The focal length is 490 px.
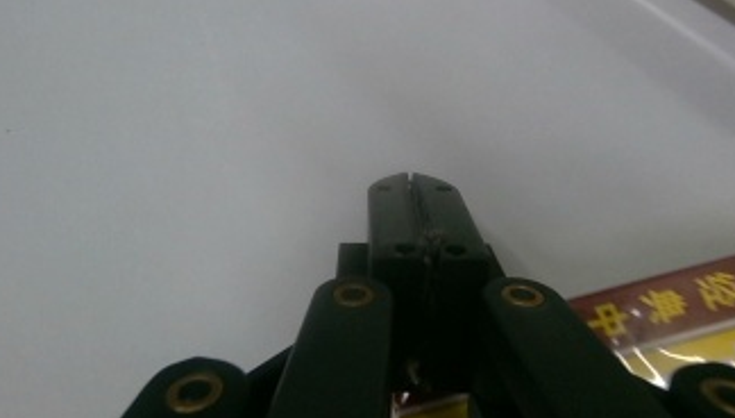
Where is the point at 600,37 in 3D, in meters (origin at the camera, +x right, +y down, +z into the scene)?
(0.067, -0.050, 0.142)

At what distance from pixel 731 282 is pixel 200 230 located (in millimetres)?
116

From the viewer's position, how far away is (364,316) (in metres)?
0.066

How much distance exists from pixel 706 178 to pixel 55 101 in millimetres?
182

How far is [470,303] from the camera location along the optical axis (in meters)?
0.075

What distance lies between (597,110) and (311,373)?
11.2cm

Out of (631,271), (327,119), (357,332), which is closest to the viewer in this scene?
(357,332)

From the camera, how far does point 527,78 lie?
0.453 ft

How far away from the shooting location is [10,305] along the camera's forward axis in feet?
0.401

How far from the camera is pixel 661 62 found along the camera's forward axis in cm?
13.7

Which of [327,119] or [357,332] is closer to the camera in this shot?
[357,332]

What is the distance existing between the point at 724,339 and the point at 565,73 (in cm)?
7.9

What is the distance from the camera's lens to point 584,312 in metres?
0.088

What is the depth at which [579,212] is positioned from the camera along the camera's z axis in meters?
0.123

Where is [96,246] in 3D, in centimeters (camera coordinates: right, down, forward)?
(-7.0, 1.0, 12.7)

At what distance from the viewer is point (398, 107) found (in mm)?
137

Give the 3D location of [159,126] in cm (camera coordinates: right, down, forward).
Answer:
(-6.0, -2.4, 14.0)

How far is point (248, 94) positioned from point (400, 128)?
0.149ft

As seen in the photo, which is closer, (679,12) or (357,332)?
(357,332)

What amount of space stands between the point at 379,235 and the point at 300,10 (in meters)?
0.100

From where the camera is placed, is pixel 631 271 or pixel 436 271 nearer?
pixel 436 271

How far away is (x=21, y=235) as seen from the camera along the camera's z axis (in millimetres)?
129

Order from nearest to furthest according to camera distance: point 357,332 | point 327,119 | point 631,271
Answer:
point 357,332, point 631,271, point 327,119
